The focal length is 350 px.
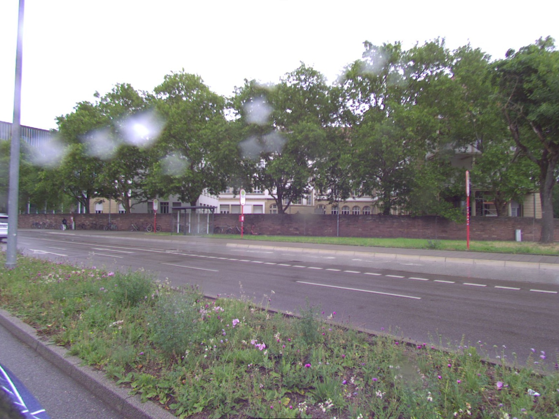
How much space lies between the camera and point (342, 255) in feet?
53.9

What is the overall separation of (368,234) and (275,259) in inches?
864

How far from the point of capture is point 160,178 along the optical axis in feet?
110

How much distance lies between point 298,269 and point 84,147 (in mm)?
33698

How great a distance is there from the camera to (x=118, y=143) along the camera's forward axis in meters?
36.4

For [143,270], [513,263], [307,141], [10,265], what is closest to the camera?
[10,265]

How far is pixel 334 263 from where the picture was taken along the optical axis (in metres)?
13.6

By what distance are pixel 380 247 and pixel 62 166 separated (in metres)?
40.2

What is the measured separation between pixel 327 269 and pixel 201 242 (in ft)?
47.0

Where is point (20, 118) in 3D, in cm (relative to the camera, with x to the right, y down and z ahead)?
(-670, -228, 914)

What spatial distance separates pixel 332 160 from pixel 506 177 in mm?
14949

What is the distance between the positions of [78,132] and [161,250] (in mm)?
27321

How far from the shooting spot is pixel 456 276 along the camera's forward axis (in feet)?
34.6

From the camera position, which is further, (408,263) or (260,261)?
(260,261)

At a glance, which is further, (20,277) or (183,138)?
(183,138)

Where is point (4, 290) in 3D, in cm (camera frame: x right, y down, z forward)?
(-513, 148, 661)

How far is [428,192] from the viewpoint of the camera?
30288mm

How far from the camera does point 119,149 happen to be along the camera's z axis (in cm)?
3647

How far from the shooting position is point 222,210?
70629mm

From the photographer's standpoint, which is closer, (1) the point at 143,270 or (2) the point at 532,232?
(1) the point at 143,270

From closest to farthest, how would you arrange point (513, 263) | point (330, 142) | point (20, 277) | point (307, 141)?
point (20, 277) → point (513, 263) → point (307, 141) → point (330, 142)

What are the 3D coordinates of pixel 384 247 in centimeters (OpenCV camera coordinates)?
(550, 193, 1810)

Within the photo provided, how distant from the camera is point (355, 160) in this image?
3032cm
